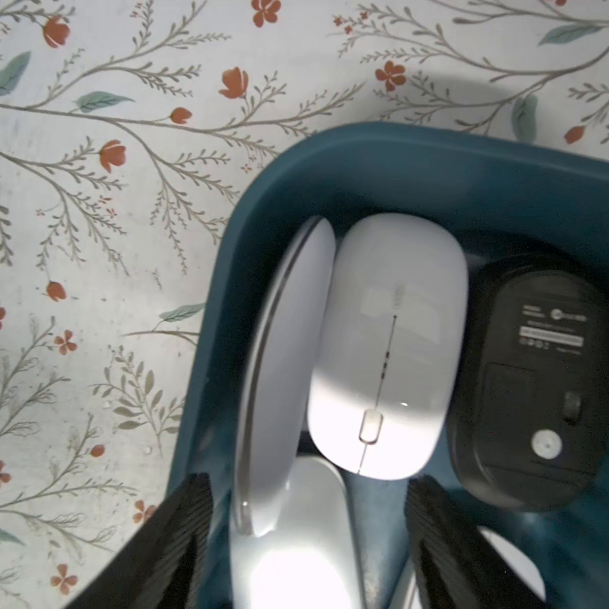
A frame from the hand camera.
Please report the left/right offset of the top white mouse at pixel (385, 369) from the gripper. For the top white mouse at pixel (385, 369): 2.7 cm right.
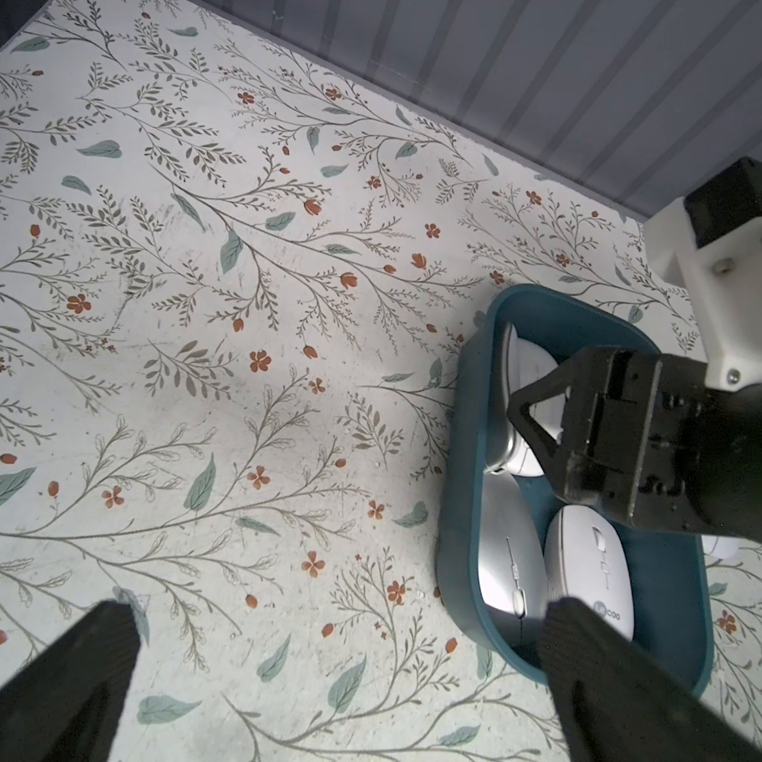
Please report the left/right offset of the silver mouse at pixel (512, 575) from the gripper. For the silver mouse at pixel (512, 575): 11.5 cm right.
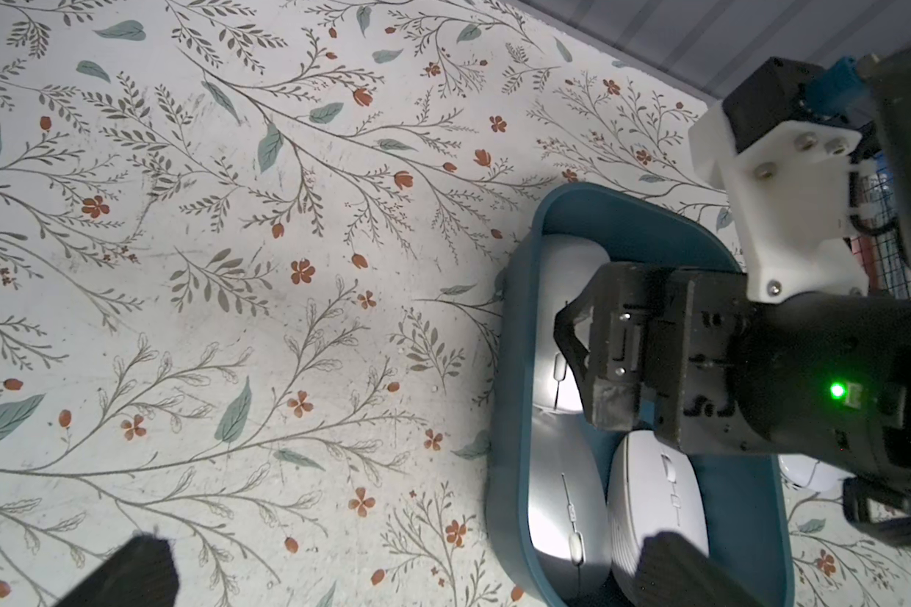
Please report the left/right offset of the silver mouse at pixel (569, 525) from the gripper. For the silver mouse at pixel (569, 525): 9.6 cm right.
